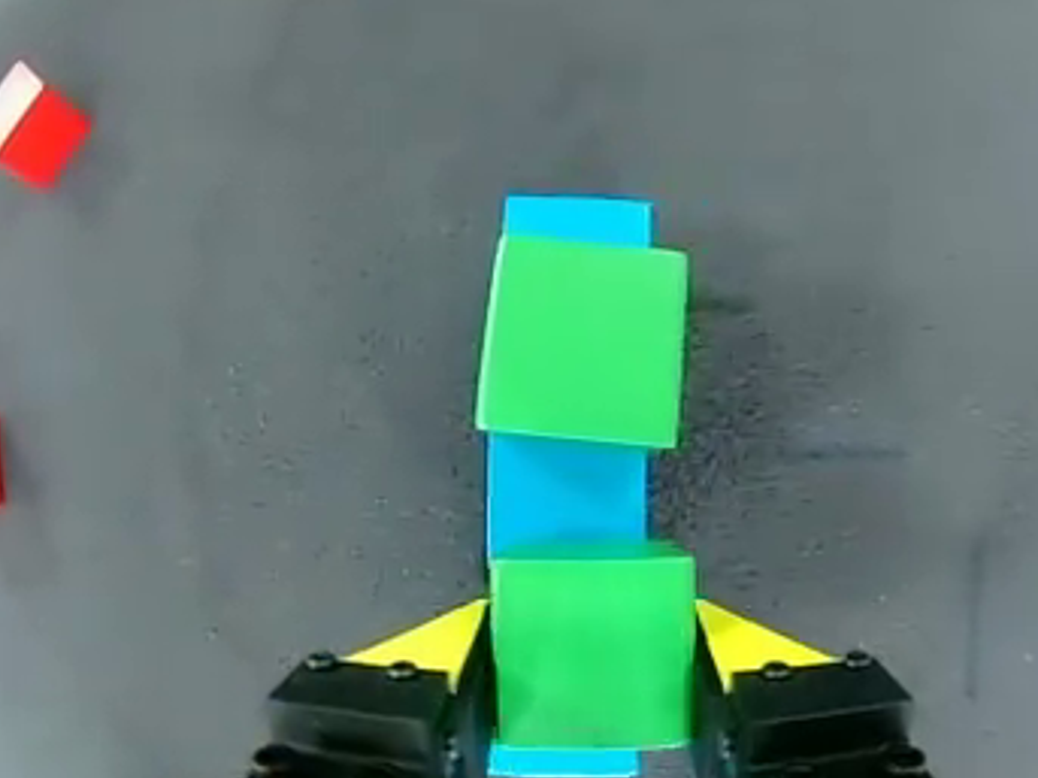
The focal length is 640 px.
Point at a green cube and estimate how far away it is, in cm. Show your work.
Position in the image: (582, 316)
Opposite edges: (486, 333), (682, 350)
Apparent size = √((682 - 486)² + (350 - 333)²) = 197 px
Actual size ≈ 2.9 cm
Depth = focal length · actual size / apparent size = 640 · 2.9 / 197 = 9.4 cm
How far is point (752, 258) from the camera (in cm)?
15.9
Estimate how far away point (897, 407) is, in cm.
15.5
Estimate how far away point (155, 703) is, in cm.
12.8
